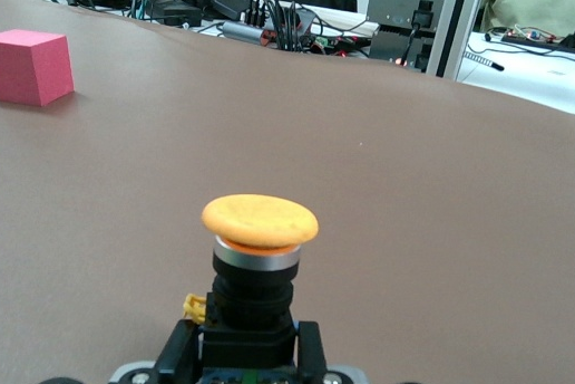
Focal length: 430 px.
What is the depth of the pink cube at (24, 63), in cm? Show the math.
True span: about 7.8 cm
Opposite edges: (19, 30), (30, 104)
Span in pixels = sqrt((30 - 19)^2 + (104 - 30)^2) = 75 px
Distance = focal length * true span / span in pixels = 430 * 7.8 / 75 = 44.7 cm
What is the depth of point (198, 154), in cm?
36.8
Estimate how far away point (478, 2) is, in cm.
54.9
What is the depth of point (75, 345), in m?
0.192
